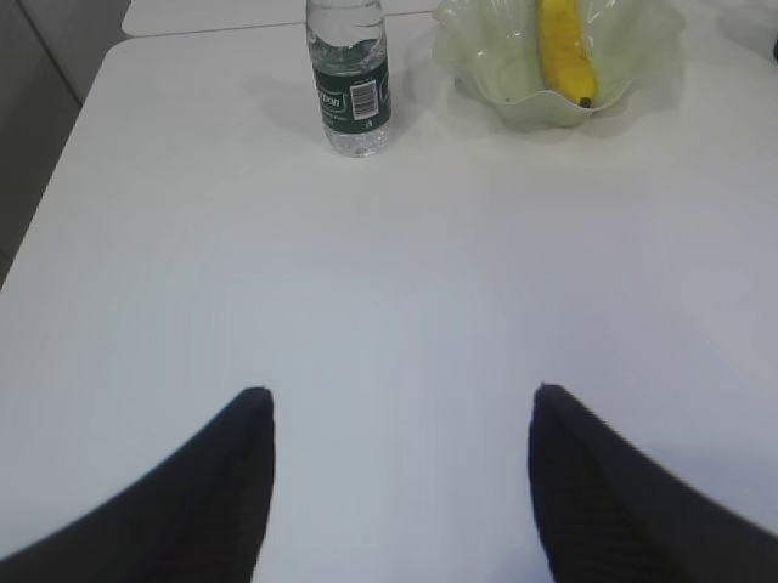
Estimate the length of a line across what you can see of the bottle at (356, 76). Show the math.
True span ~ 5.6 cm
Endpoints: (316, 80), (388, 74)
Span in the image = sqrt((388 - 316)**2 + (80 - 74)**2) = 72 px
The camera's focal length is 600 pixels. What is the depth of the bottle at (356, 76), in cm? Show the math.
Depth = focal length * true span / span in the image = 600 * 5.6 / 72 = 46.7 cm
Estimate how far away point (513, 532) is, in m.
0.32
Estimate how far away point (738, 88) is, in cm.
53.5
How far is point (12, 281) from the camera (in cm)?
45.4
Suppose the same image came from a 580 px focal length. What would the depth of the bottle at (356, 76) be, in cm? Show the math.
Depth = focal length * true span / span in the image = 580 * 5.6 / 72 = 45.1 cm
